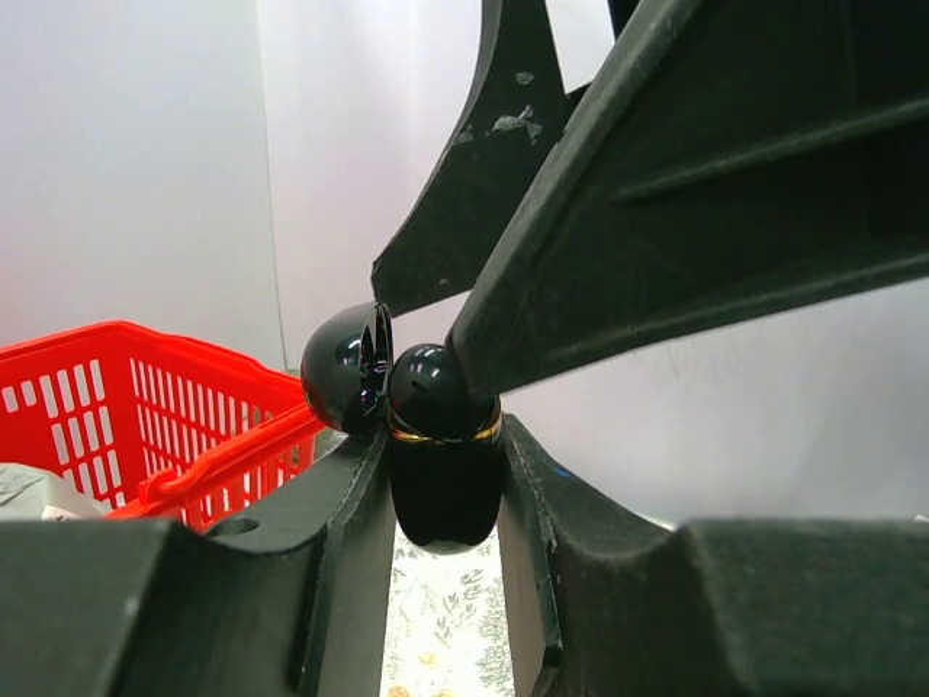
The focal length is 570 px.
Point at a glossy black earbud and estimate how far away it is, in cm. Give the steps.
Location: (346, 362)
Edge pixels: (346, 310), (346, 431)
Apparent span = 431 - 310 = 121 px
Actual span: about 2.4 cm
Depth = focal length * actual span / apparent span = 570 * 2.4 / 121 = 11.3 cm
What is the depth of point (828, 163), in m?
0.090
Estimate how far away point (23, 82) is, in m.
0.543
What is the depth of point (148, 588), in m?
0.032
